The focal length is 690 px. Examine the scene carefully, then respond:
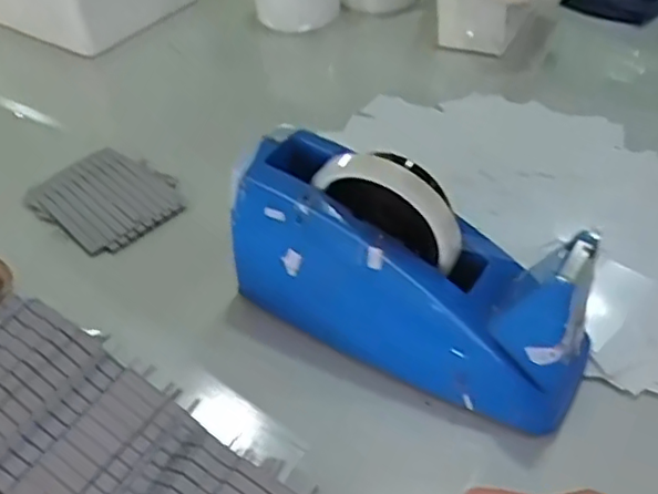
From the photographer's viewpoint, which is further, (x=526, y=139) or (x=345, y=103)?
(x=345, y=103)

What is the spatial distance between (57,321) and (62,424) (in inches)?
2.15

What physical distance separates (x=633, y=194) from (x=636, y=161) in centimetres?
4.5

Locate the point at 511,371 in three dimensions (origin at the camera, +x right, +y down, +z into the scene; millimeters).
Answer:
(96, 66, 366)

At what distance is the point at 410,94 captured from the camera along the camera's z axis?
0.667 meters

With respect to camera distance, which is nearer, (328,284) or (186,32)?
(328,284)

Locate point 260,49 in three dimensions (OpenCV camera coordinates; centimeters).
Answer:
(-7.1, -20.7, 72.5)

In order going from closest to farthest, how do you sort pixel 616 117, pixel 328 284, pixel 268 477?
1. pixel 268 477
2. pixel 328 284
3. pixel 616 117

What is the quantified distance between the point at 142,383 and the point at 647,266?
329 millimetres

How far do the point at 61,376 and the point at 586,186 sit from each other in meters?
0.387

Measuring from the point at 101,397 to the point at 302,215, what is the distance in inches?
5.51

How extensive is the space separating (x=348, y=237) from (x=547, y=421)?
0.144 meters

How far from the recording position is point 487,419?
382mm

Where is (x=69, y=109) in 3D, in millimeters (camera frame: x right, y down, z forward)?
(-275, -146, 734)

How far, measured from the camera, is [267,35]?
718 mm

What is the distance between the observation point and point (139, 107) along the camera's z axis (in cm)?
72.7

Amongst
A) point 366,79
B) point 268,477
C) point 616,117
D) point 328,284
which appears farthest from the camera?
point 366,79

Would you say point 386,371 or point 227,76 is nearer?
point 386,371

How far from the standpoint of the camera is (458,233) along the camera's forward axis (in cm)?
35.9

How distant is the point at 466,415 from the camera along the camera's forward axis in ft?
1.260

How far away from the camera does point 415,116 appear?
591 mm

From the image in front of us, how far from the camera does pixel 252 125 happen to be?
0.742 m

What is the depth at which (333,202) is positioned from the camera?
378 mm
